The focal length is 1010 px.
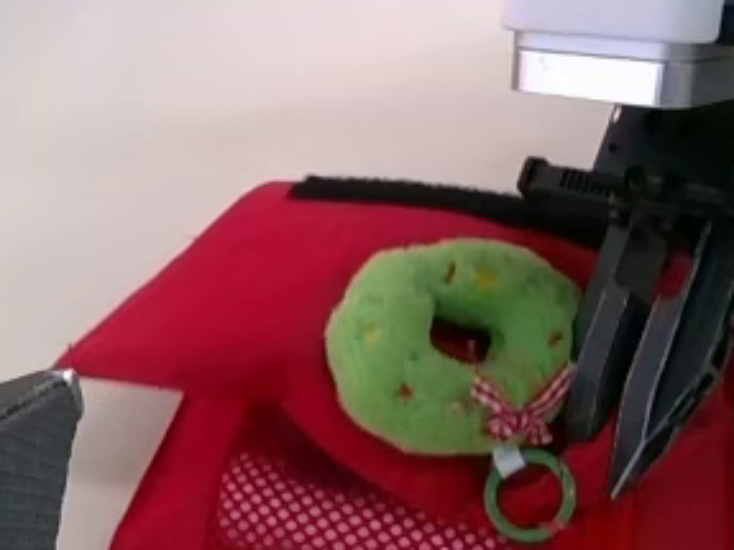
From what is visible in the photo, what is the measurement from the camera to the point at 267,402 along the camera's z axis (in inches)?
11.74

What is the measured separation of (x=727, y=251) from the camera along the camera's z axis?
0.247m

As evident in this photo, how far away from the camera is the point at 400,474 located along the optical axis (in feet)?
0.860

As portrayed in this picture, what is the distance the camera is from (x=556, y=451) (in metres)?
0.257

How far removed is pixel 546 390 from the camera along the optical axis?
25.6 centimetres

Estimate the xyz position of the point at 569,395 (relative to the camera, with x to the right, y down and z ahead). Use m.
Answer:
(0.051, 0.031, 0.258)

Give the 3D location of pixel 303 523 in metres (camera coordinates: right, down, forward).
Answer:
(-0.017, 0.068, 0.271)

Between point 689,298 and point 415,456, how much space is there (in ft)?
0.260

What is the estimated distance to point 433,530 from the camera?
266 mm

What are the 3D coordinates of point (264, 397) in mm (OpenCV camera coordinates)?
(-28, 34, 272)

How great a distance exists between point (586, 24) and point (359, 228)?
11.7 cm

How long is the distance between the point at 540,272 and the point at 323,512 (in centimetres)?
8.8

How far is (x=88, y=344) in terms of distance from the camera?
281 millimetres

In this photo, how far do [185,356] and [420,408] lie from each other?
68 millimetres

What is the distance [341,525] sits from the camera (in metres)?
0.269

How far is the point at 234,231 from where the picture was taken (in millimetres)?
314

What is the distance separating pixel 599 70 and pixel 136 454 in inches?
7.01
